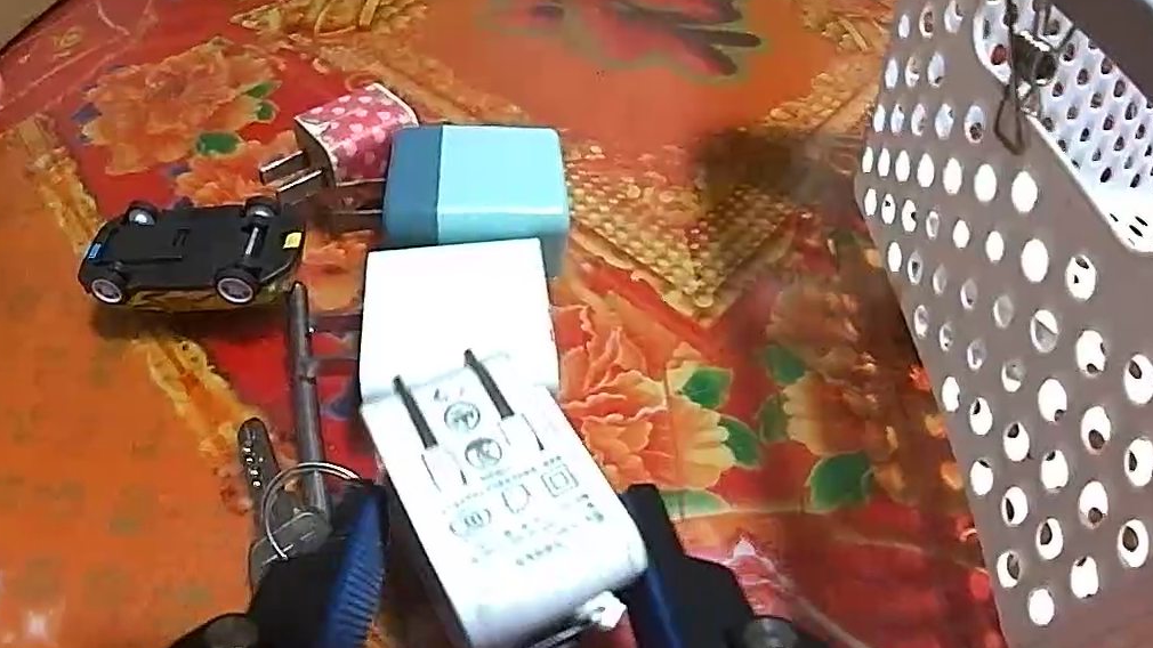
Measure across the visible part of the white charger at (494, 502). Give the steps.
Actual size: about 3.0 cm
Opposite edges: (411, 547), (588, 454)
Apparent size = sqrt((588 - 411)^2 + (547 - 454)^2) = 200 px
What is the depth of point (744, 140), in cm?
24.2
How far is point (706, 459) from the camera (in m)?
0.161
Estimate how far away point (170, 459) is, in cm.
16.1
